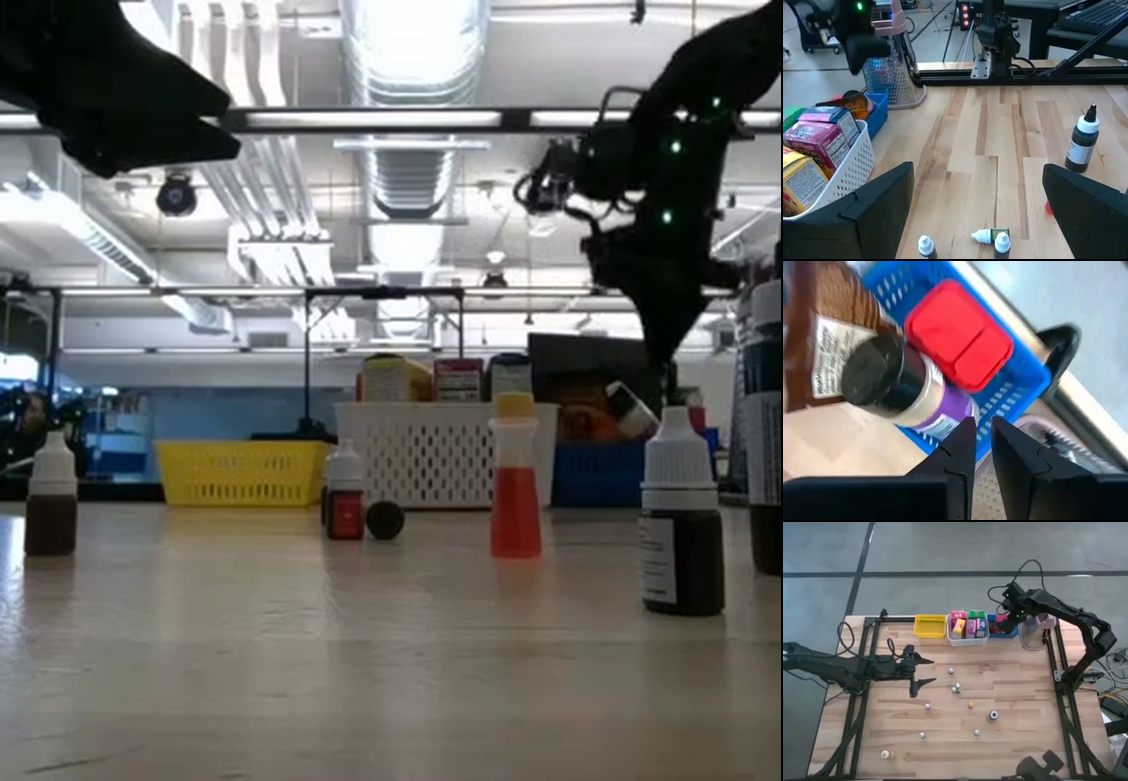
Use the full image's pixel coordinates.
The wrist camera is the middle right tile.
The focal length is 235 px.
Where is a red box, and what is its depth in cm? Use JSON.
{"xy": [957, 336], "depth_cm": 14.8}
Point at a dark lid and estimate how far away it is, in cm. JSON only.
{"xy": [892, 379], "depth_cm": 11.5}
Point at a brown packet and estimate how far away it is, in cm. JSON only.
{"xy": [828, 329], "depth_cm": 10.7}
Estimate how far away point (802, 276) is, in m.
0.099
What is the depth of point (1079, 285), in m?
1.184
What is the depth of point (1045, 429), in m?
0.240
